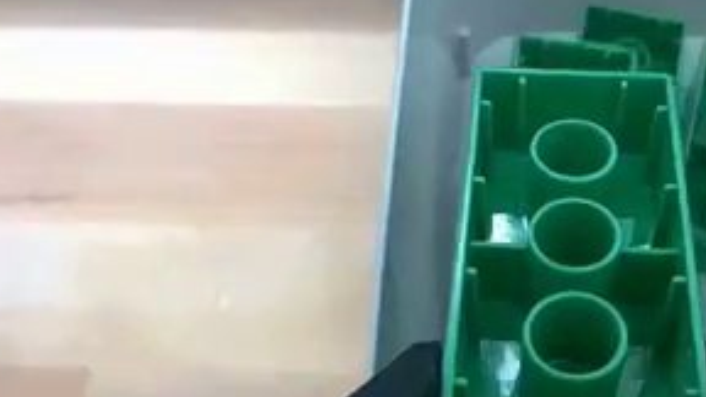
What's the depth of the spot at pixel (261, 258) in this frame? Answer: 24.2 centimetres.
Ranking the spot at pixel (361, 25) and the spot at pixel (327, 378) by distance from the camera, which comes out farther? Answer: The spot at pixel (361, 25).
How much distance separates the camera from the spot at pixel (11, 278)? Answer: 25.2 centimetres.
Give the depth of the spot at pixel (680, 395) relative to the camera. Answer: 9.1 centimetres.
What distance is the spot at pixel (332, 60) from the camera at? Answer: 27.3 centimetres.
How far back from the lens is the spot at pixel (18, 302)? Answer: 24.7 centimetres.
What is the true 3D distance from the spot at pixel (18, 302) to the spot at pixel (361, 25)? Answer: 13.6 centimetres.
